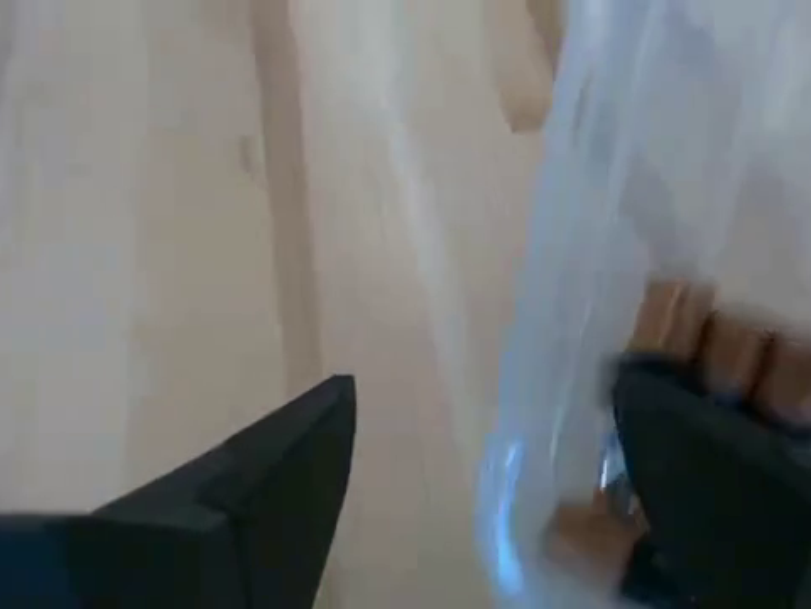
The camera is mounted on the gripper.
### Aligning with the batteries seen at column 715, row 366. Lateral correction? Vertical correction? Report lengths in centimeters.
right by 5.0; up by 0.1

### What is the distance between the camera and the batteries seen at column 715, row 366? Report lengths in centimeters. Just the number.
12.0

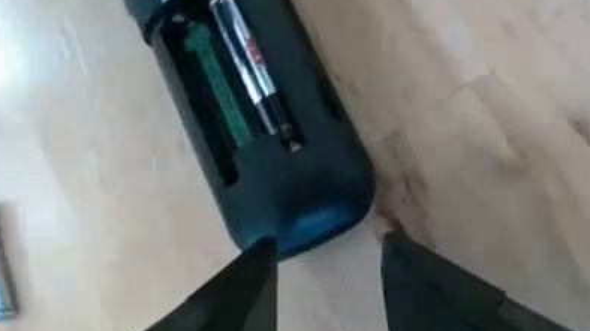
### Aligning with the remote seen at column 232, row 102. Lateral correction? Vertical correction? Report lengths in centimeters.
left by 2.4; up by 3.1

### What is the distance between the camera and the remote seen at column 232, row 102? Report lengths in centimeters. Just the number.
11.7

